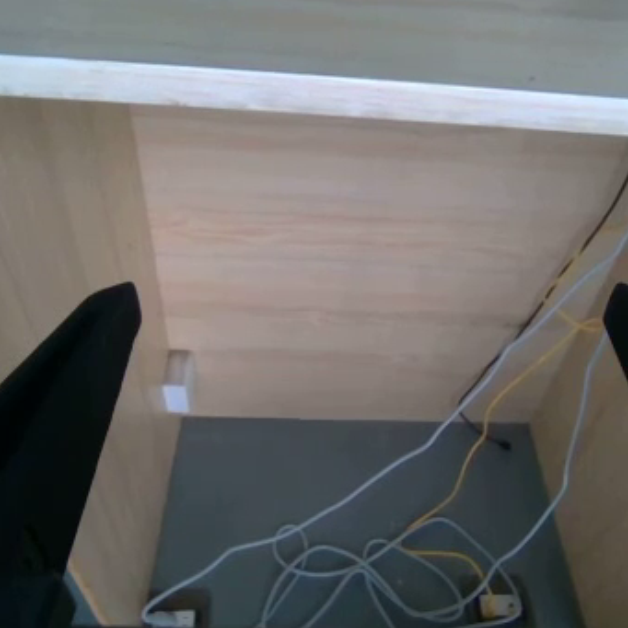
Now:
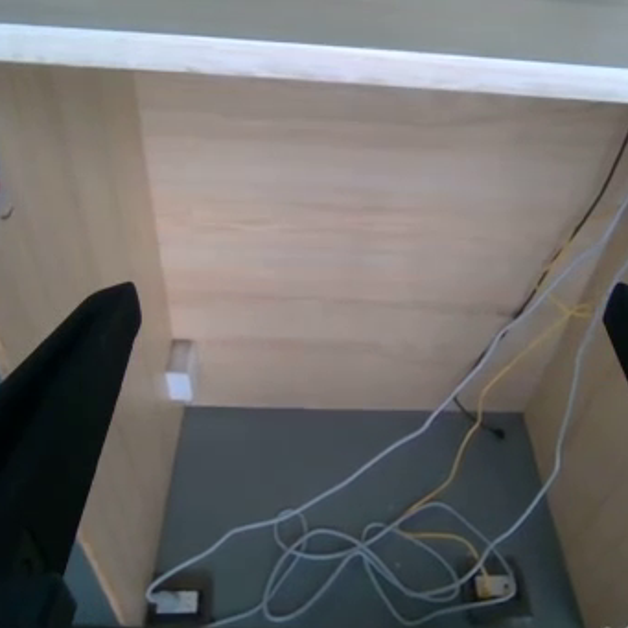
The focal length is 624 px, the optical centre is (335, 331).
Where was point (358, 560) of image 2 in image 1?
[359, 578]
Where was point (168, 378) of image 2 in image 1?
[164, 390]
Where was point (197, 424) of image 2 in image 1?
[196, 436]
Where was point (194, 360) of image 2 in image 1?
[191, 371]
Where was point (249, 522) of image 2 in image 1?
[248, 538]
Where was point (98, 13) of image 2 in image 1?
[71, 38]
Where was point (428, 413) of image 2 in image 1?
[433, 426]
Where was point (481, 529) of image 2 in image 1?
[486, 546]
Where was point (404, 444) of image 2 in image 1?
[407, 457]
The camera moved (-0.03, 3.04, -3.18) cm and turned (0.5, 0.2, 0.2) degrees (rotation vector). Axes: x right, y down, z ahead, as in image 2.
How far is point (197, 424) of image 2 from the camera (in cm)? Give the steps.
Same point in image 1: (196, 436)
Lens distortion: small
Without the rotation = (196, 436) rotated by (-0.5, -0.2, -0.2) degrees = (194, 442)
Disparity in y = 442 - 424 = 18 px
Pixels from centre = 442 - 331 = 111 px
Depth = (focal length × move down - pixels from centre × move ahead) / disparity = (624 × 3.04 - 111 × (-3.18)) / 18 = (1896.96 - (-352.98)) / 18 = 2249.94 / 18 = 125.0 cm
